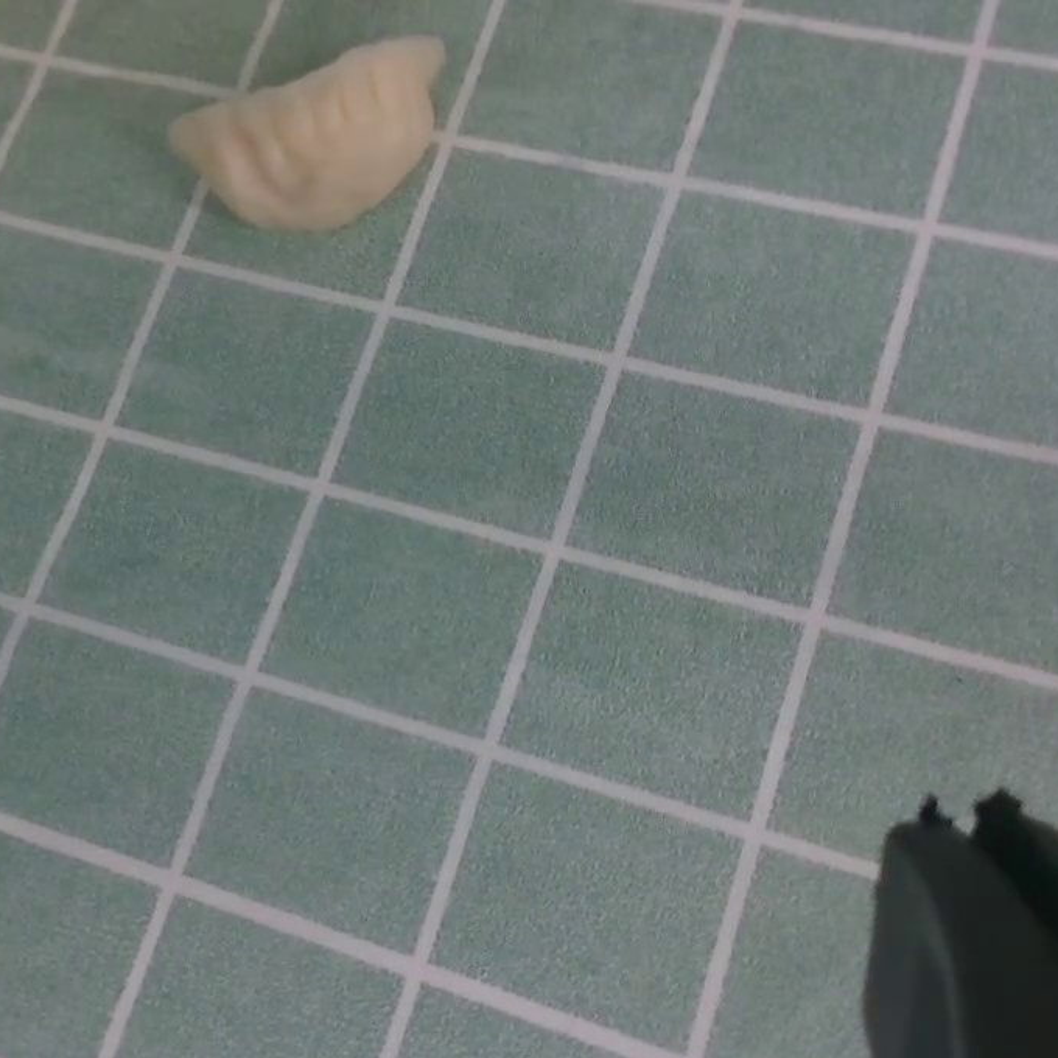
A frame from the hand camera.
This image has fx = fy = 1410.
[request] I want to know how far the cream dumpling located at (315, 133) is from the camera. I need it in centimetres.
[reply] 27.8 centimeters
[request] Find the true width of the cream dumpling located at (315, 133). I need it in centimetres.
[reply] 3.0 centimeters
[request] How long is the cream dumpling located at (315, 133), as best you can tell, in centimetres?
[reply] 5.0 centimeters
